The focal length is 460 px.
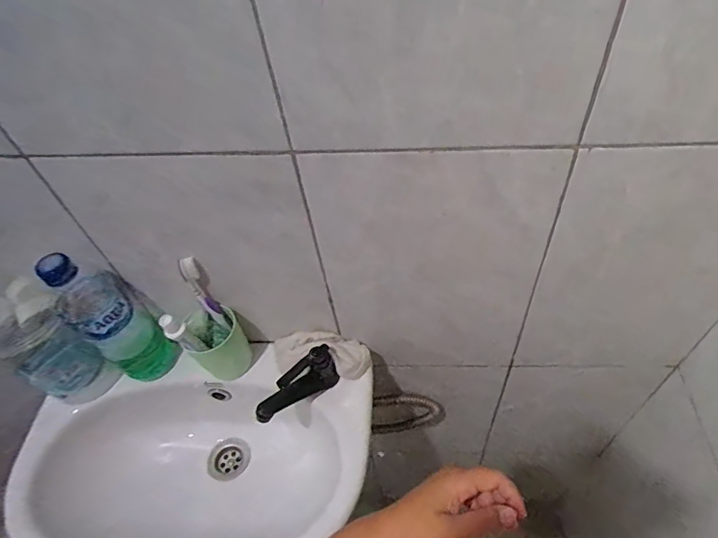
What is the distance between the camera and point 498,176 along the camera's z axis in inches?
16.24

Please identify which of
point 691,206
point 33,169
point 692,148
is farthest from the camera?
point 33,169

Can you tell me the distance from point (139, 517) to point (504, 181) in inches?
26.80

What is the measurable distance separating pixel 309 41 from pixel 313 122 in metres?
0.07

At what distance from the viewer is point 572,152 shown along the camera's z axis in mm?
385

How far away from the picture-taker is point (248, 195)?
48.6 cm

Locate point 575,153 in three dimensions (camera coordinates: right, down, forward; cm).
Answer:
(18.9, -10.1, 38.6)

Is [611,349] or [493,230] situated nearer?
[493,230]

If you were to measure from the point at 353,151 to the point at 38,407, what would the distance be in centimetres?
55.8

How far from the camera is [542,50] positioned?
32.3 centimetres

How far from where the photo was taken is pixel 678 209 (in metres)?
0.41

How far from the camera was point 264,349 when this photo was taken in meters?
0.68

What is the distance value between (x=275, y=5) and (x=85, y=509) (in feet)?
2.27

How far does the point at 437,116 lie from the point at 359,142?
7.2 cm

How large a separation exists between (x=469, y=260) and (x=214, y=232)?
0.926ft

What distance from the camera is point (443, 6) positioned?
12.11 inches

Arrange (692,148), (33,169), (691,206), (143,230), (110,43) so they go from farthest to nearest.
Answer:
1. (143,230)
2. (33,169)
3. (691,206)
4. (692,148)
5. (110,43)

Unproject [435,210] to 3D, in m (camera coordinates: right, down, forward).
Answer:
(0.078, -0.059, 0.456)

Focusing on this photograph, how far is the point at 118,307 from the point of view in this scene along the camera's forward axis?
578mm

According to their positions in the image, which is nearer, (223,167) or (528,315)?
(223,167)

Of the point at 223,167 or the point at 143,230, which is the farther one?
the point at 143,230

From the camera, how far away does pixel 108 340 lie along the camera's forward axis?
589 mm

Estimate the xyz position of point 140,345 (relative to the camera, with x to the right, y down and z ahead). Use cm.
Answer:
(-28.3, 10.0, 62.8)
